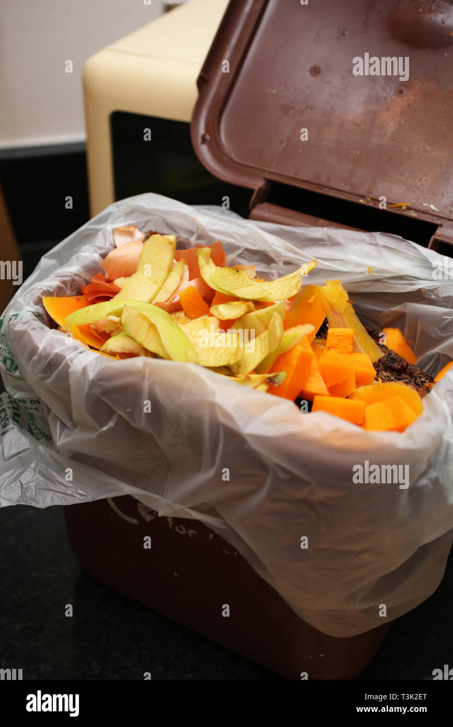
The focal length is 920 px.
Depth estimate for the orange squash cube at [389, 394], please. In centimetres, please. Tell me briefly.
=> 55.7 centimetres.
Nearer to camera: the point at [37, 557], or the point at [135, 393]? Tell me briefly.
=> The point at [135, 393].
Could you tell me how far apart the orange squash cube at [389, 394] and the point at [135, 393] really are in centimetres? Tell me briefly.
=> Around 15.4 centimetres, point to point.
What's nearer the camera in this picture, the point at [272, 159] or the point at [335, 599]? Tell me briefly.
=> Should be the point at [335, 599].
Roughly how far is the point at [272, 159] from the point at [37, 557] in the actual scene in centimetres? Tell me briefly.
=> ~35.2 centimetres
